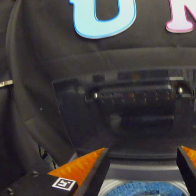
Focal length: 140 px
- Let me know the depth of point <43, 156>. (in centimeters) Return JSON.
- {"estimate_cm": 97}
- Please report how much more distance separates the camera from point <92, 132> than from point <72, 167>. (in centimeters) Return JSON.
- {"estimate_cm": 18}
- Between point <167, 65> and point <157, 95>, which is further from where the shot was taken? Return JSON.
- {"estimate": "point <167, 65>"}
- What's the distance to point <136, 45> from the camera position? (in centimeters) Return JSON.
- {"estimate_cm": 48}
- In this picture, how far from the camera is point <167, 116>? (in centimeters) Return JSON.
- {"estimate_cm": 22}
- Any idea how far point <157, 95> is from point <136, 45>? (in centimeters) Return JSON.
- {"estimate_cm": 36}
